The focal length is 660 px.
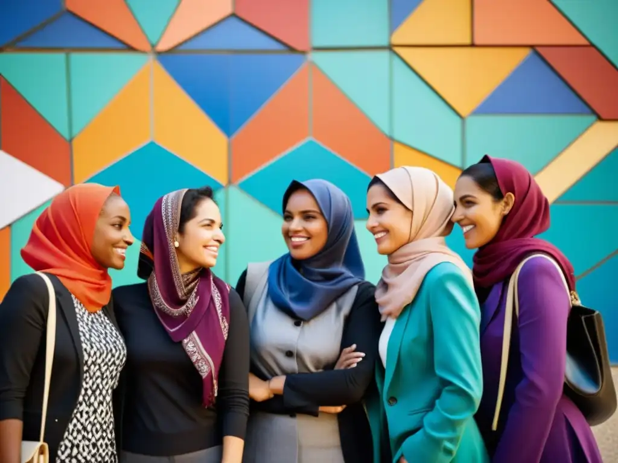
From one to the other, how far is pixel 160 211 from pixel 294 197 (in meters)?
0.58

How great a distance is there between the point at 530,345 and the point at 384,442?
26.0 inches

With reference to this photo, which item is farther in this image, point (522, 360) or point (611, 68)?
point (611, 68)

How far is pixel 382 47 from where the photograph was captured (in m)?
4.20

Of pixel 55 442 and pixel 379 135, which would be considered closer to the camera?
pixel 55 442

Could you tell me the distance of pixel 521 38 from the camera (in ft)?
13.9

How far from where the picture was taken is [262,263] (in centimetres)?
289

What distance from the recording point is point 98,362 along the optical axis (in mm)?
2270

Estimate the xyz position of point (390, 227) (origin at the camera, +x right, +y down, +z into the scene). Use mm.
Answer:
(315, -15, 2547)

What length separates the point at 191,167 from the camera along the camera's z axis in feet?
13.5

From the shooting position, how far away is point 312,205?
8.96 feet

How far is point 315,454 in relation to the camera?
8.14 feet

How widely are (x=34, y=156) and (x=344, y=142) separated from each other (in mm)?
1953

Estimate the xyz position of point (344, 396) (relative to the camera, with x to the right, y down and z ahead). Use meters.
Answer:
(0.13, 0.62, 2.44)

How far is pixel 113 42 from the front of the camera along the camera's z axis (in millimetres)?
4148

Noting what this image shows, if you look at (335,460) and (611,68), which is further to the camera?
(611,68)

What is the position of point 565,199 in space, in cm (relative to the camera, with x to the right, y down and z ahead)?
(164, -21, 418)

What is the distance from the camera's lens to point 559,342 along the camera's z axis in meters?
2.26

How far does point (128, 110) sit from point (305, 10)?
129 cm

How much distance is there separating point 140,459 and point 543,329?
149 centimetres

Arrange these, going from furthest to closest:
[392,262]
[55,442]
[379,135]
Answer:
[379,135], [392,262], [55,442]

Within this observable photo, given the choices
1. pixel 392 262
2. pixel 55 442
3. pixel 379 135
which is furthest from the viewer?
pixel 379 135

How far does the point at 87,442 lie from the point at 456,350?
130cm
